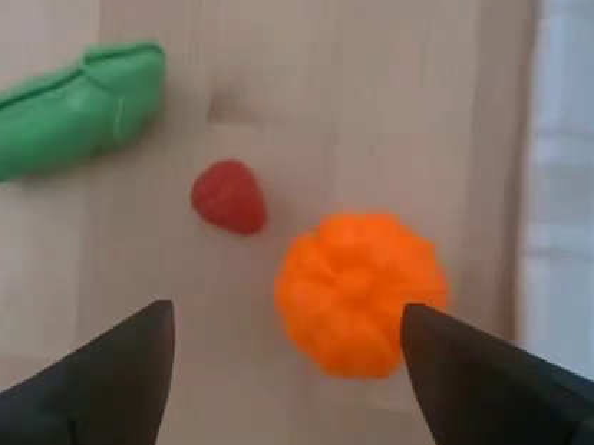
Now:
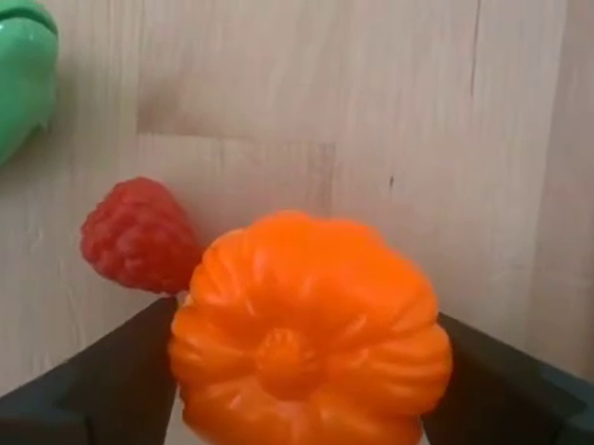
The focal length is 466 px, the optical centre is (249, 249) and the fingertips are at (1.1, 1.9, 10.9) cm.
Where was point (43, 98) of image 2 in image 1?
[156, 98]
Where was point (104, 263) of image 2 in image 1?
[205, 212]
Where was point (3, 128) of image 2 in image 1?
[132, 117]
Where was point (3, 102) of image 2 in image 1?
[135, 100]
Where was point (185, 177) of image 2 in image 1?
[243, 152]
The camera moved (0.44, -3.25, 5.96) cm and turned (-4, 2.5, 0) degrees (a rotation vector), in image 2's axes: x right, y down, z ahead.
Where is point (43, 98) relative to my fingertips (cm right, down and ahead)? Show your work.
In image 1: (156, 98)
Lens distortion: small
Corrected for the turn = (156, 98) rotated by (4, -2.5, 0) degrees = (132, 59)
Shift in x = 132 - 43 = 89 px
Pixels from centre = 132 - 249 = -117 px
Depth = (focal length * move right - pixels from centre * move ahead) / shift = (466 * 0.44 - (-117) * 5.96) / 89 = (205.04 - (-697.32)) / 89 = 902.36 / 89 = 10.1 cm
Right of the camera = (x - centre x) * depth / focal length = (43 - 249) * 10.1 / 466 = -4.5 cm
Down from the camera = (y - centre y) * depth / focal length = (98 - 249) * 10.1 / 466 = -3.3 cm
From the fingertips = (right, down, depth) - fingertips = (-4.5, -3.3, 10.1) - (1.1, 1.9, 10.9) = (-5.6, -5.2, -0.8) cm
Would closing now pinch that exact spot? no
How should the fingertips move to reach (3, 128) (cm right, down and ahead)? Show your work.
In image 1: (132, 117)
Lens distortion: small
Corrected for the turn = (132, 117) rotated by (4, -2.5, 0) degrees = (107, 79)
Shift in x = 107 - 3 = 104 px
Pixels from centre = 107 - 249 = -142 px
Depth = (focal length * move right - pixels from centre * move ahead) / shift = (466 * 0.44 - (-142) * 5.96) / 104 = (205.04 - (-846.32)) / 104 = 1051.36 / 104 = 10.1 cm
Right of the camera = (x - centre x) * depth / focal length = (3 - 249) * 10.1 / 466 = -5.3 cm
Down from the camera = (y - centre y) * depth / focal length = (128 - 249) * 10.1 / 466 = -2.6 cm
From the fingertips = (right, down, depth) - fingertips = (-5.3, -2.6, 10.1) - (1.1, 1.9, 10.9) = (-6.4, -4.5, -0.8) cm
Would closing now pinch that exact spot? no
